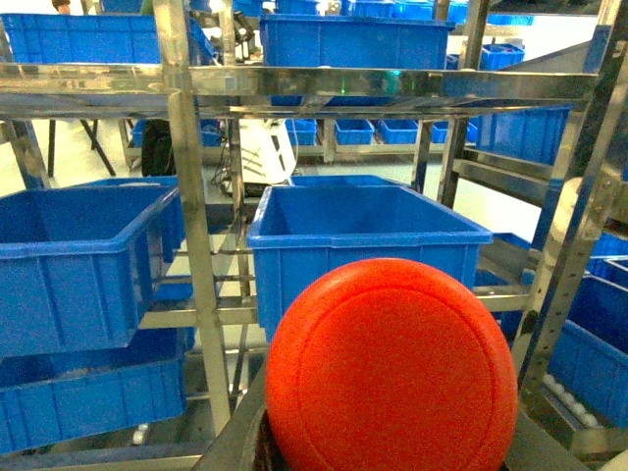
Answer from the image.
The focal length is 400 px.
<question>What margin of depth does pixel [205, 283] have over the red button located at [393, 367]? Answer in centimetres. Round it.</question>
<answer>63cm</answer>
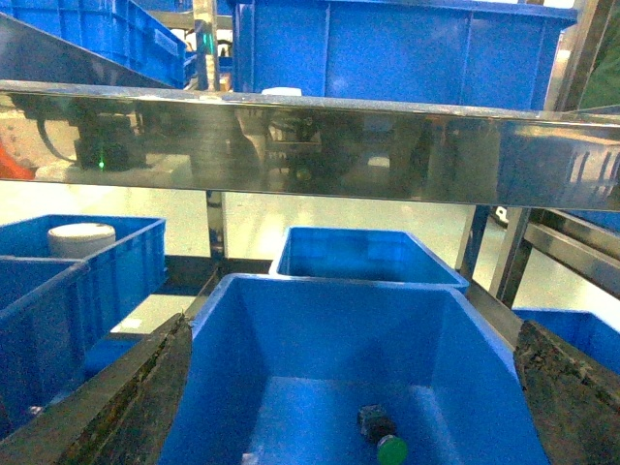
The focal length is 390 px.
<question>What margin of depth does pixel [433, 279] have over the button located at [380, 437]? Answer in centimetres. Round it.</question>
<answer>28cm</answer>
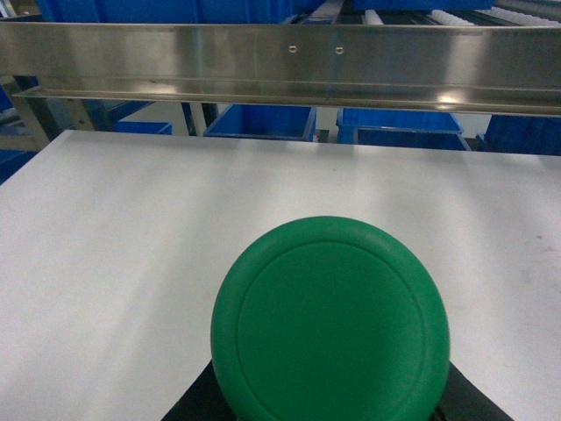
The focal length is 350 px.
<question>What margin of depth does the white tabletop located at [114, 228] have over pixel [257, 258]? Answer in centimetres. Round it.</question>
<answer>36cm</answer>
